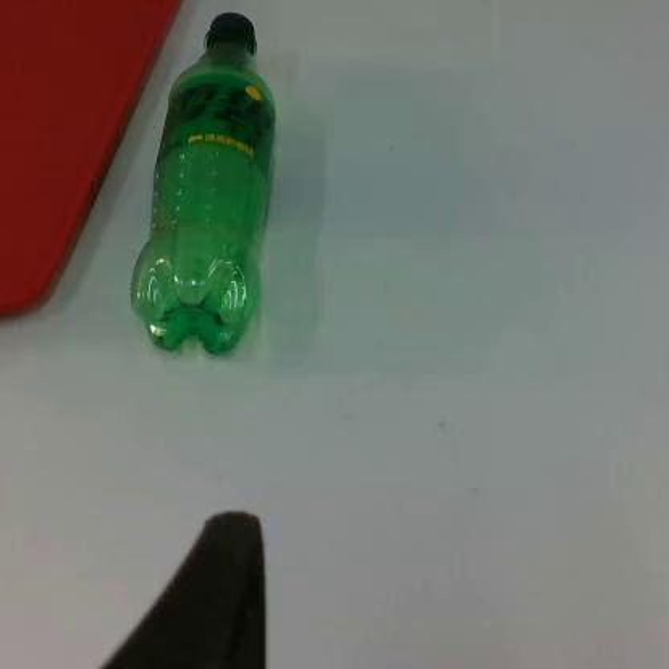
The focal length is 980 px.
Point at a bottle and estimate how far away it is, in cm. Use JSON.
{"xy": [196, 277], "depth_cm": 46.2}
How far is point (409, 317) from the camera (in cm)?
50.4
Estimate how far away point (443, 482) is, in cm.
44.2
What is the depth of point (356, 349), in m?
0.491
